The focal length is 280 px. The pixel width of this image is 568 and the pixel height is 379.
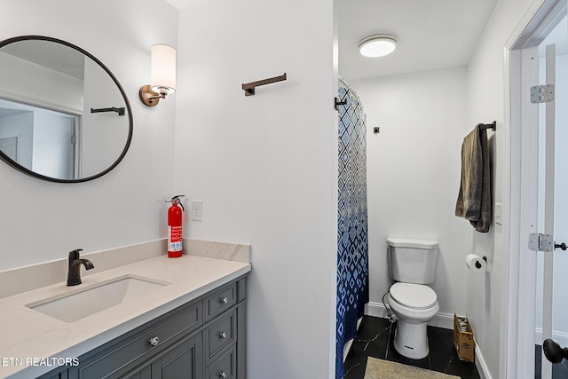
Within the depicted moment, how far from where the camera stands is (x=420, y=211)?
274cm

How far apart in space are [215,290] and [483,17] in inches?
94.4

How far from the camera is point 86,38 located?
1.32m

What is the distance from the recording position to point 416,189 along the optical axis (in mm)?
2750

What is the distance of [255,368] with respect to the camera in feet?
5.02

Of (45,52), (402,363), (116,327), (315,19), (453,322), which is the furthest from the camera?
(453,322)

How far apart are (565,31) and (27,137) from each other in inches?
118

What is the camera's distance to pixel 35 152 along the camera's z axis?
44.4 inches

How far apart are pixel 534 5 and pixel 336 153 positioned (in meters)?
1.03

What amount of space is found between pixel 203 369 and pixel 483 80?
2.51m

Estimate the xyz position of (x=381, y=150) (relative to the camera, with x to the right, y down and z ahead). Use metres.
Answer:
(0.99, -0.40, 2.88)

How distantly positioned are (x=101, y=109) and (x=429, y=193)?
106 inches

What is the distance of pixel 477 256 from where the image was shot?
1.95 m

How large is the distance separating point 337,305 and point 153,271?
1080 millimetres

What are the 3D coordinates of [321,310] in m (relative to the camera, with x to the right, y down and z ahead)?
(0.19, 0.59, 1.39)

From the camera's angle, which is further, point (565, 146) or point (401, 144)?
point (401, 144)

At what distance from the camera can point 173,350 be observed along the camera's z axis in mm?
1059

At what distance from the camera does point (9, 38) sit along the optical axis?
1.07 meters

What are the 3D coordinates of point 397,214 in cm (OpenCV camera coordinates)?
(113, 25, 281)

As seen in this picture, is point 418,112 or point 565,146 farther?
point 418,112

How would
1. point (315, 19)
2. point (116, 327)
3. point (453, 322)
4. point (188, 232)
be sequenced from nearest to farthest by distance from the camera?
point (116, 327)
point (315, 19)
point (188, 232)
point (453, 322)

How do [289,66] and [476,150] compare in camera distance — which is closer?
[289,66]

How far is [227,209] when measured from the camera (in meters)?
1.62
